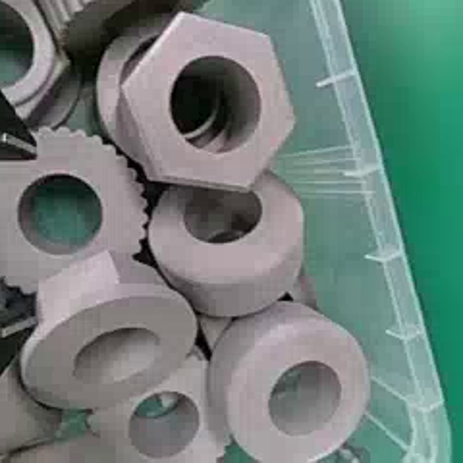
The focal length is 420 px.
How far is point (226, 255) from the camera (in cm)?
24.1
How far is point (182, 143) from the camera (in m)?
0.216
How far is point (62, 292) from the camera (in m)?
0.219
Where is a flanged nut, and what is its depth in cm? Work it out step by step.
Position in the image: (226, 62)
Edges: (121, 92), (292, 111)
Apparent size = sqrt((292 - 121)^2 + (111 - 92)^2) = 172 px
True size ≈ 9.2 cm
Depth = focal length * true size / apparent size = 420 * 9.2 / 172 = 22.5 cm
